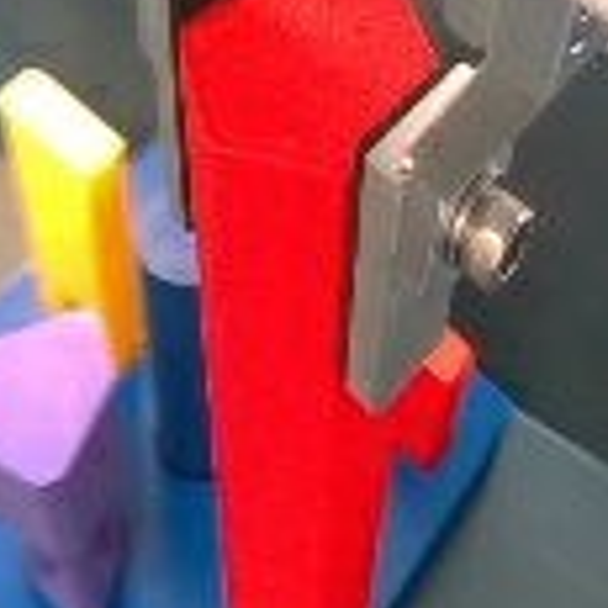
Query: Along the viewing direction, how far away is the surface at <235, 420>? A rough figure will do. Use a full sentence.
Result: The surface at <235, 420> sits 15 centimetres from the camera.
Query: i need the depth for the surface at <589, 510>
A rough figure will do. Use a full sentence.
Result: The surface at <589, 510> sits 44 centimetres from the camera.
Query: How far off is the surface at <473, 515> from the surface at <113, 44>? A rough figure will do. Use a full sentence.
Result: As the crow flies, the surface at <113, 44> to the surface at <473, 515> is 30 centimetres.
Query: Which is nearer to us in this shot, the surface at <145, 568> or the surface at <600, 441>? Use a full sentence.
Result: Of the surface at <145, 568> and the surface at <600, 441>, the lower depth value goes to the surface at <145, 568>.
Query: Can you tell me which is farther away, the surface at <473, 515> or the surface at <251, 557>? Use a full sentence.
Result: When the surface at <473, 515> and the surface at <251, 557> are compared by camera distance, the farther is the surface at <473, 515>.
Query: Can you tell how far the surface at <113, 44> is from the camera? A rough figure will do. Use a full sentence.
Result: The camera is separated from the surface at <113, 44> by 52 centimetres.
